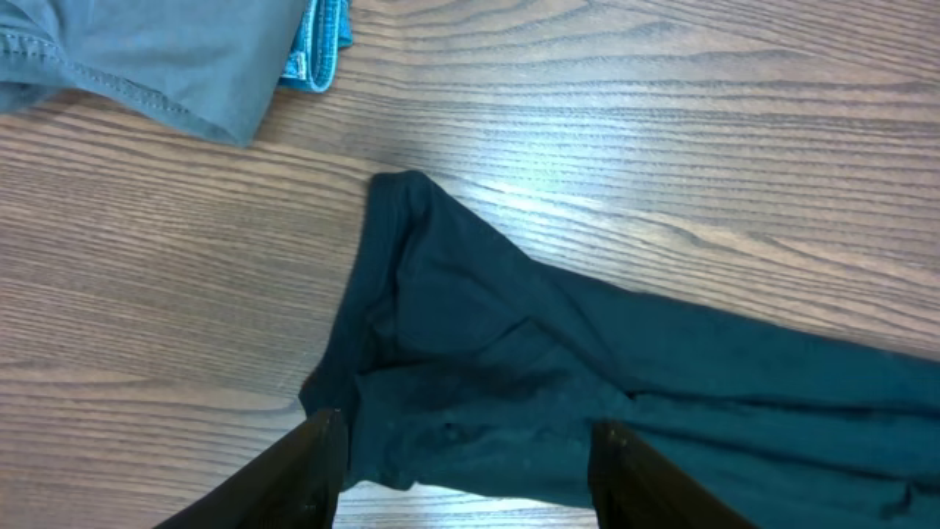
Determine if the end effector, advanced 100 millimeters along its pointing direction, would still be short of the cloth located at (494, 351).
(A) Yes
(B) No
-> A
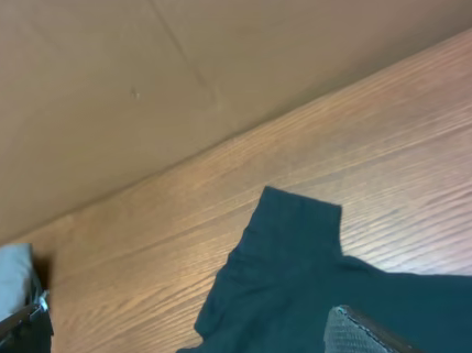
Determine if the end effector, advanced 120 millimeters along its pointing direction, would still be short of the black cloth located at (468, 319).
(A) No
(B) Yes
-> B
